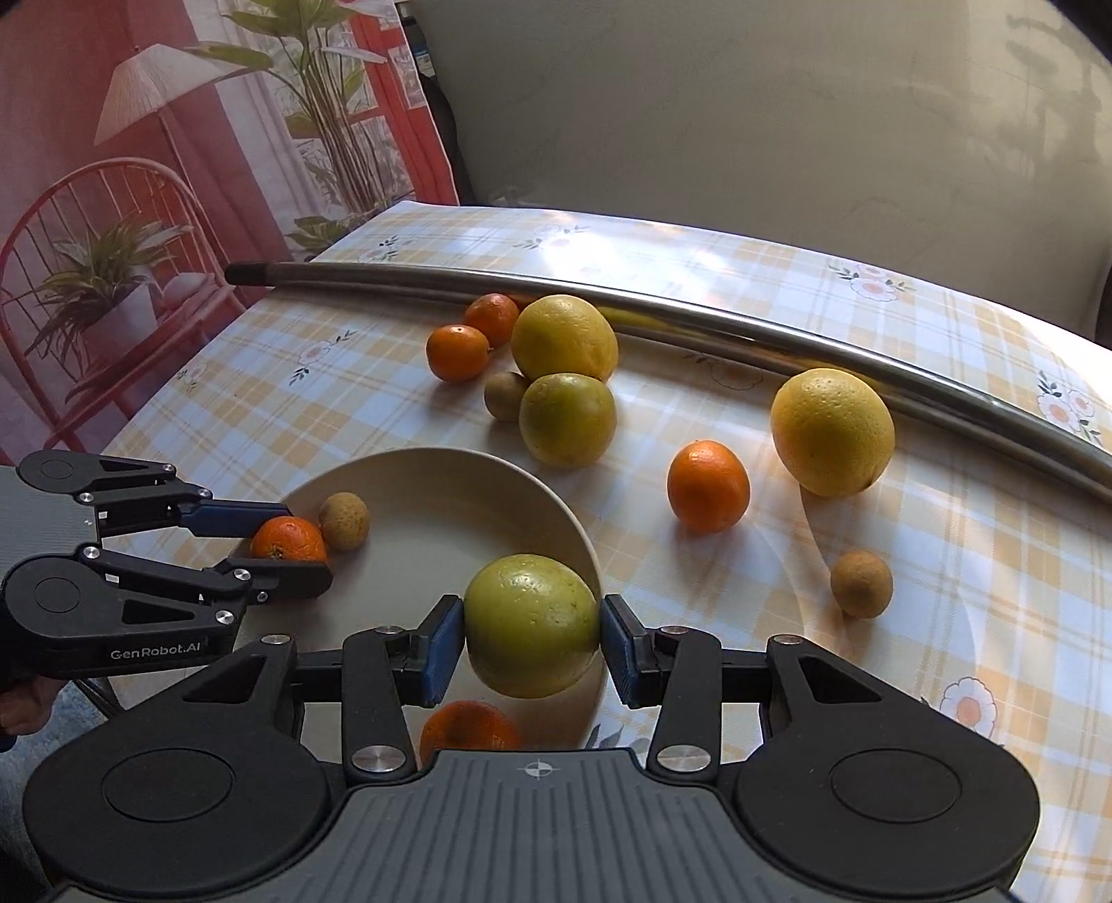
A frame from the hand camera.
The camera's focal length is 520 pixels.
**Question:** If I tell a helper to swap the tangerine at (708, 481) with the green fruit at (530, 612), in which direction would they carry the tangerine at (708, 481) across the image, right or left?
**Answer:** left

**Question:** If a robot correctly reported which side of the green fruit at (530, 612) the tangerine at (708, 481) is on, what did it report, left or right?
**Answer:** right

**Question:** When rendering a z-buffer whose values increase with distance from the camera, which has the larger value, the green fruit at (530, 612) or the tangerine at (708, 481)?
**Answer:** the tangerine

